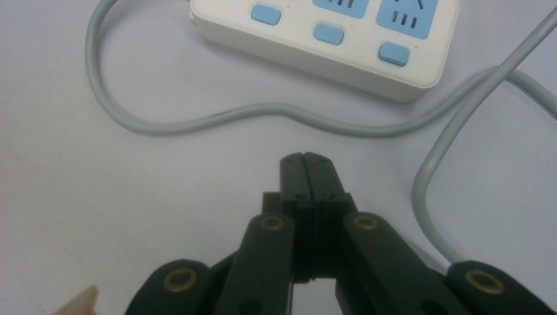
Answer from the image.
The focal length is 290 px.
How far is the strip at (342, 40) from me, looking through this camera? 18 centimetres
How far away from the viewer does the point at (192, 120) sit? 20 centimetres
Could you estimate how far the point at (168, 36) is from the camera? 21 centimetres
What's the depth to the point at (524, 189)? 19 centimetres
